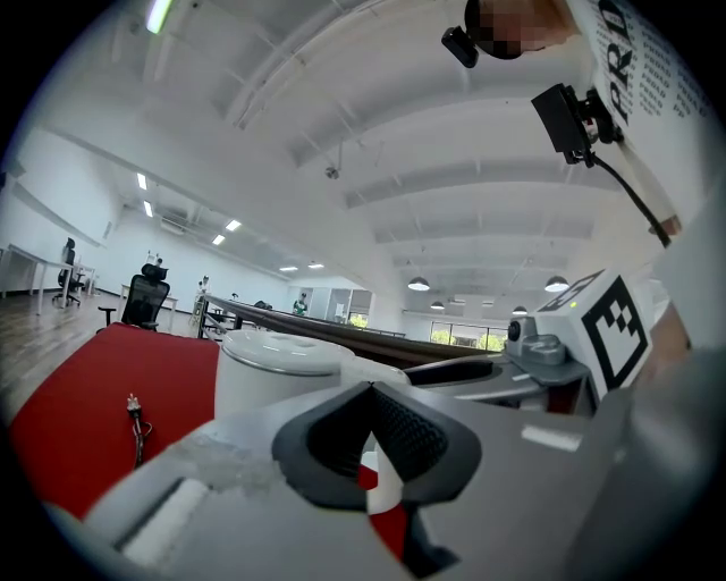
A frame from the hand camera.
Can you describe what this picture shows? A fisheye view over a gripper with black textured jaws shows a white rounded object and a plug on a red surface, a person at the right edge, and a large bright room with office chairs and desks behind.
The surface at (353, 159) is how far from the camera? 2.31 metres or so.
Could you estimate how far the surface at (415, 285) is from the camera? Roughly 3.57 metres from the viewpoint.
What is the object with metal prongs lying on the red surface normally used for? It is normally used to connect an electrical device to a power outlet.
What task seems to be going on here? Someone seems to be using a hand-held gripper near a white, rounded appliance on a red-covered surface.
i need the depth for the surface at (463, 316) Close to 5.12 metres.
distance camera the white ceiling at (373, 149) 2.08 metres or so.
